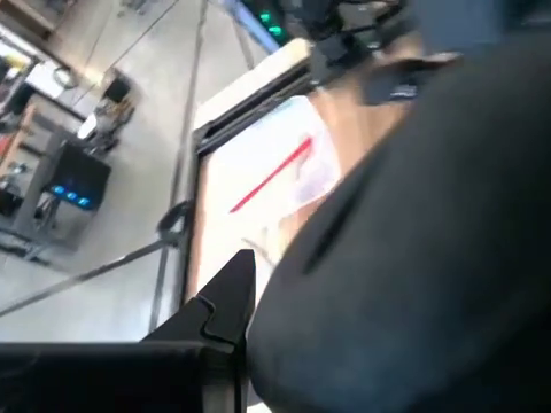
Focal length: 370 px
**depth of the spot at (176,109)
[centimetres] Leave out the unit.**
335.3

**Distance of the spot at (301,41) from the lens, in centimetres? Leave out the unit.**
78.4

**Which is the more distant of the spot at (253,194) and the spot at (155,170)?**
spot at (155,170)

**camera to the spot at (289,83) distance pls
[centimetres] Leave out the unit.**
75.8

**So which is further, the spot at (149,181) or the spot at (271,205)?**
spot at (149,181)

